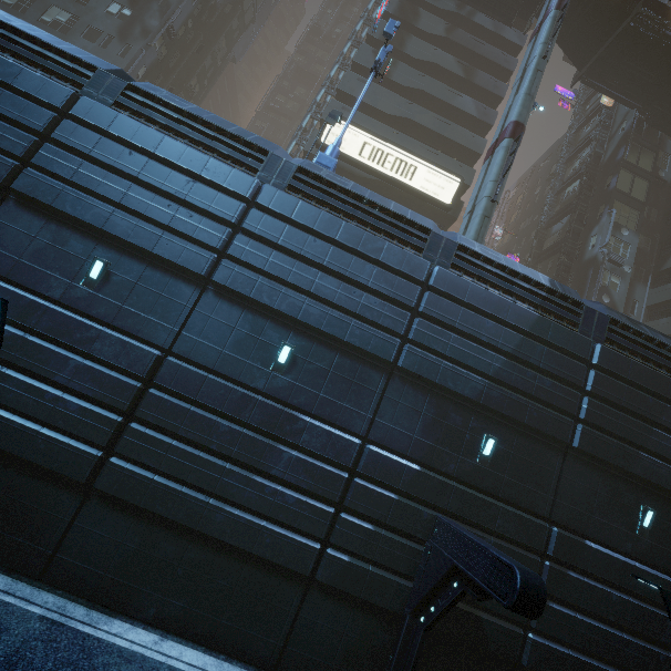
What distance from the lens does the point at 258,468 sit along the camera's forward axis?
9.29 meters

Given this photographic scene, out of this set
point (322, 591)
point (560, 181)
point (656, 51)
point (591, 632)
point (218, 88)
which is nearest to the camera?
point (322, 591)

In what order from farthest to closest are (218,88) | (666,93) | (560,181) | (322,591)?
(218,88) → (560,181) → (666,93) → (322,591)

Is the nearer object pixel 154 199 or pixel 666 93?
pixel 154 199

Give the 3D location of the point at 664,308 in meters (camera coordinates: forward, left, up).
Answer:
(26.43, -24.62, 2.03)

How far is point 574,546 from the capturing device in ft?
33.1

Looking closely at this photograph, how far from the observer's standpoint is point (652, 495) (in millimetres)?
11026

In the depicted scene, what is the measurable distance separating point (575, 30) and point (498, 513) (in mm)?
35060

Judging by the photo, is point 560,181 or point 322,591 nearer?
point 322,591

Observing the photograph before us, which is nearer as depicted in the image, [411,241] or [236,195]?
[236,195]

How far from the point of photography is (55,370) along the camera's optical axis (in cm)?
905

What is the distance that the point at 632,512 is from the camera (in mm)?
10813

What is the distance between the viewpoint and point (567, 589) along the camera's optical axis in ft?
32.2

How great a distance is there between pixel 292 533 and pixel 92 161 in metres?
12.0

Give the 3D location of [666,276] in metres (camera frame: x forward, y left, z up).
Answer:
(27.58, -25.75, 4.62)

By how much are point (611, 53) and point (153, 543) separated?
39.3m

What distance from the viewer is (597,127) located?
3192 cm

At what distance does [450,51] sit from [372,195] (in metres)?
27.1

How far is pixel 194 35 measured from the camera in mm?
35129

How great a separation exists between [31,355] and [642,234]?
39.7 metres

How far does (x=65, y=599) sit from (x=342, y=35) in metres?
80.1

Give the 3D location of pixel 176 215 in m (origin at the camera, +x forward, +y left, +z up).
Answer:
(10.40, 4.64, 3.51)

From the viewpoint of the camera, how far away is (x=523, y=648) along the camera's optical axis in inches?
372
